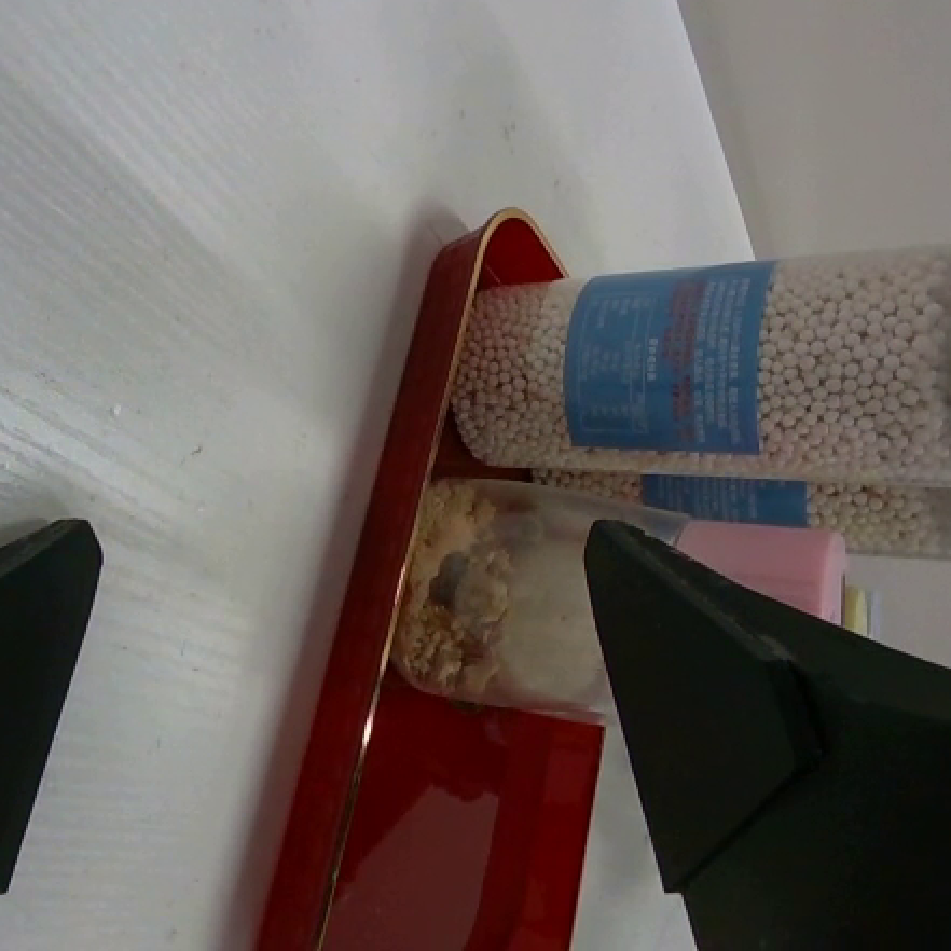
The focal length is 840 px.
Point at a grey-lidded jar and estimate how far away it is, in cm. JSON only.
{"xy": [880, 367], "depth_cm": 19.1}
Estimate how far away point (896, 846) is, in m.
0.060
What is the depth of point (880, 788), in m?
0.060
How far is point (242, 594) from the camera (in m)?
0.192
